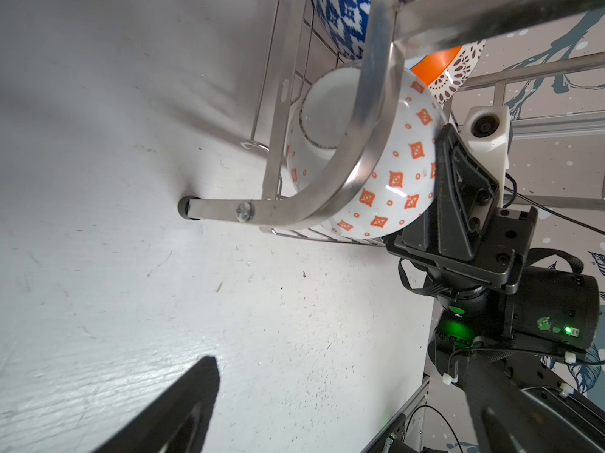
In the wrist camera, up or down from the end effector centerline, how far is the bowl at column 395, row 195, in meters? Answer in a sentence.
In the gripper's frame, the bowl at column 395, row 195 sits relative to its pointing line, up or down, at 0.037 metres up.
Is the bowl at column 395, row 195 positioned to the left or right of the gripper in this frame? Answer in a sentence.
To reach the bowl at column 395, row 195, the hand has to go right.
How much more must the gripper move forward for its fingers to be level with the bowl at column 395, row 195, in meters? Answer in a sentence.
The fingertips would draw even with the bowl at column 395, row 195 after a forward move of 0.068 metres.
